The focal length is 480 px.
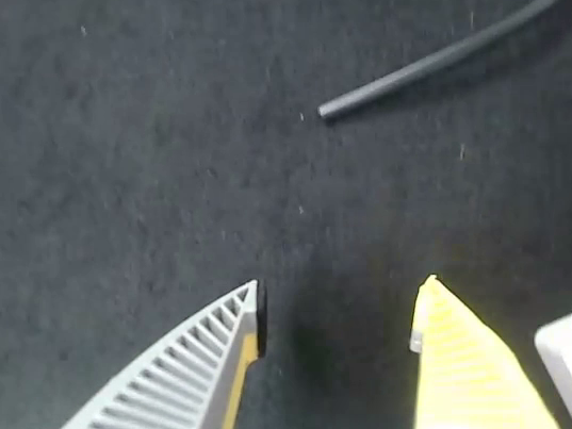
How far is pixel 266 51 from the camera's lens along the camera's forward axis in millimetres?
145

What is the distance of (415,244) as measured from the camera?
133 mm

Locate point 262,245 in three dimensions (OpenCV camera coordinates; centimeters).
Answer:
(-0.7, 0.9, 13.8)

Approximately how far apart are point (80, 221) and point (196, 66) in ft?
0.19

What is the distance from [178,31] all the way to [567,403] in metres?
0.15

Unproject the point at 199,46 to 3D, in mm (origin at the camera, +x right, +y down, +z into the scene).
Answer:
(-26, -51, 148)

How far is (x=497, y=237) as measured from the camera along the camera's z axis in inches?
5.13

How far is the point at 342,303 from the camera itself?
0.438ft

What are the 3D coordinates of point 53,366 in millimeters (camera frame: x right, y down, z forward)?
(-68, 45, 142)

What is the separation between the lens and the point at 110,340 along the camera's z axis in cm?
14.1

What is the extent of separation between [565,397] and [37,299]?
14.4 cm

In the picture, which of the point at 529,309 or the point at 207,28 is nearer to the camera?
the point at 529,309

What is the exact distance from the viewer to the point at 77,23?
0.15 metres

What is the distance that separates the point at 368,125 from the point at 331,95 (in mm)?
14

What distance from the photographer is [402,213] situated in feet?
0.44

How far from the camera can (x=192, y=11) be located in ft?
0.49

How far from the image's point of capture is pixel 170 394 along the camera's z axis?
0.09m

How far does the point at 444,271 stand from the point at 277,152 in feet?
0.19

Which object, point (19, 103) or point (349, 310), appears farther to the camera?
point (19, 103)

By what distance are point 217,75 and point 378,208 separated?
0.06 metres
